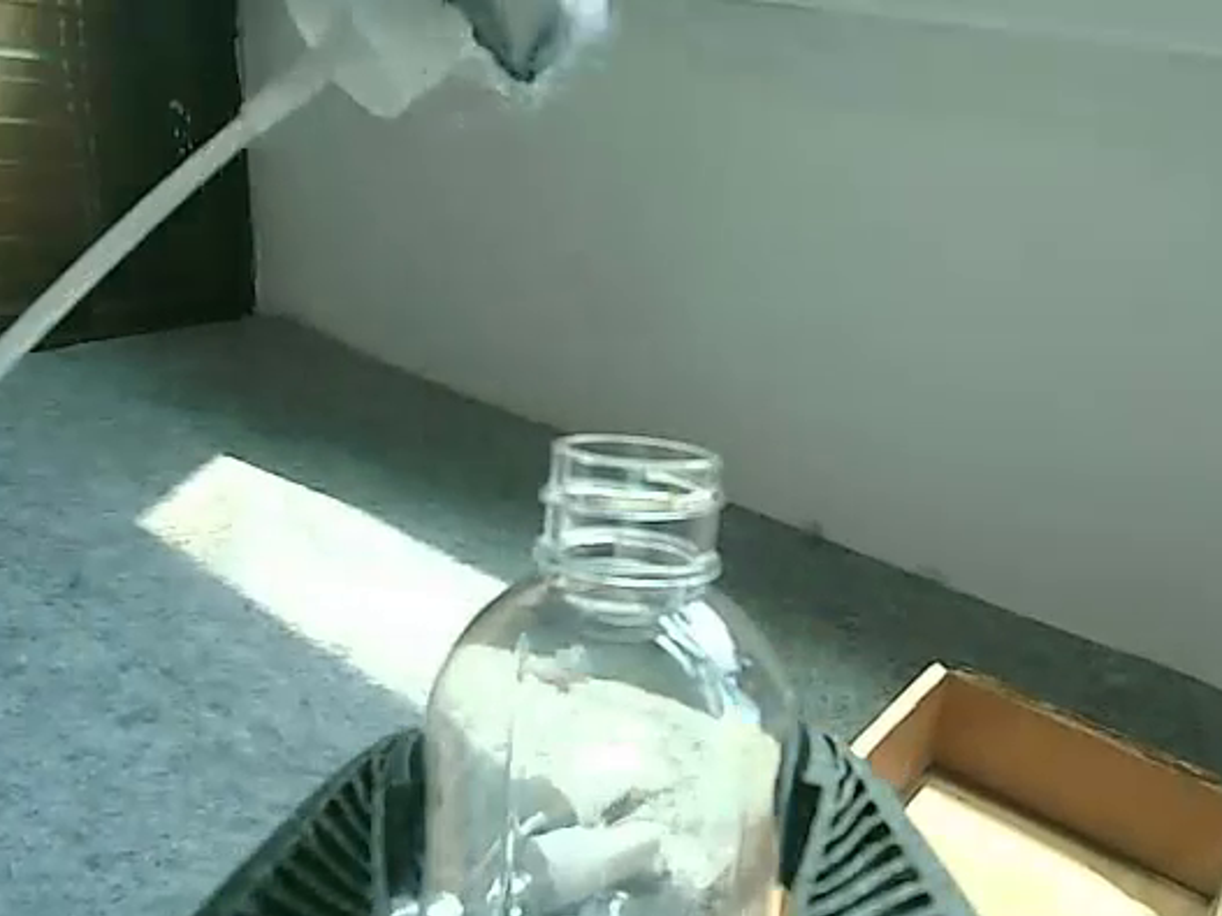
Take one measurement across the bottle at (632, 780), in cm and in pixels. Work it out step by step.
Physical size ≈ 3.8 cm
Endpoints: (427, 764), (773, 791)
Size in the image = √((773 − 427)² + (791 − 764)²) = 347 px
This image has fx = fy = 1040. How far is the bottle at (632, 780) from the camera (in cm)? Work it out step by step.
Depth = focal length × physical size ÷ size in the image = 1040 × 3.8 ÷ 347 = 11.4 cm
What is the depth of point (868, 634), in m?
0.457
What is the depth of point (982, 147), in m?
0.428
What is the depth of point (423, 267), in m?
0.642
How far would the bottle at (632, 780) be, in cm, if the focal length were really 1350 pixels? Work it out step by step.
Depth = focal length × physical size ÷ size in the image = 1350 × 3.8 ÷ 347 = 14.8 cm
